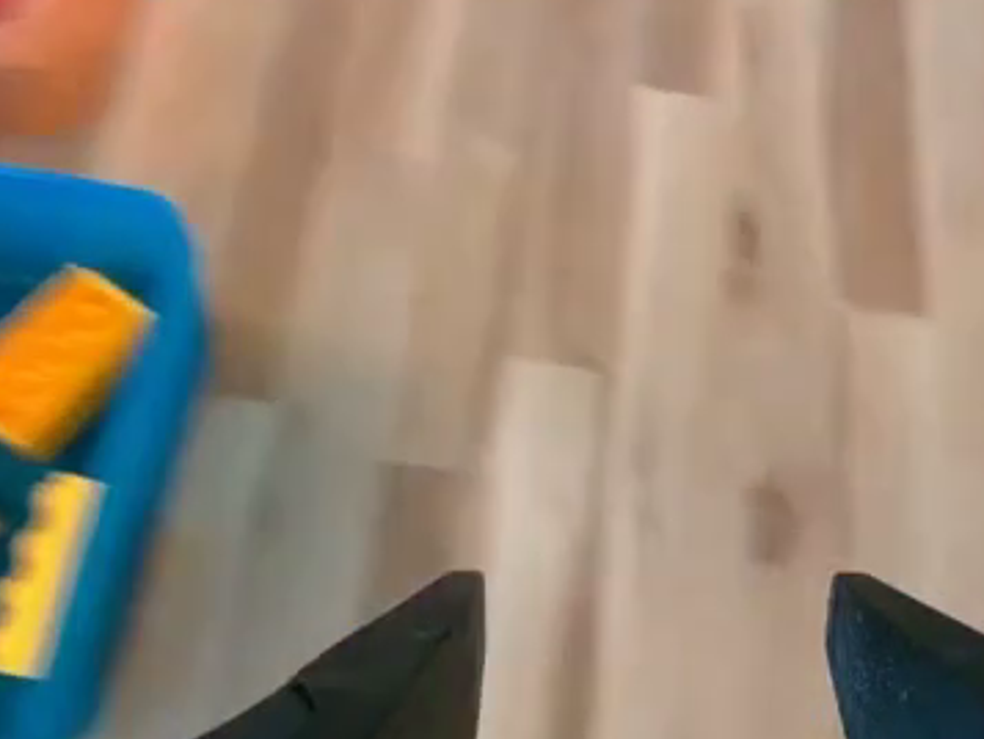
Input: As the camera sees it, are both 'the gripper isn't right of the orange block at column 28, row 384' and 'the orange block at column 28, row 384 isn't left of the gripper' true?
Output: no
Input: Which direction, right or left, do you sweep the orange block at column 28, row 384 to get it closer to the gripper, as the camera sees it?
Output: right
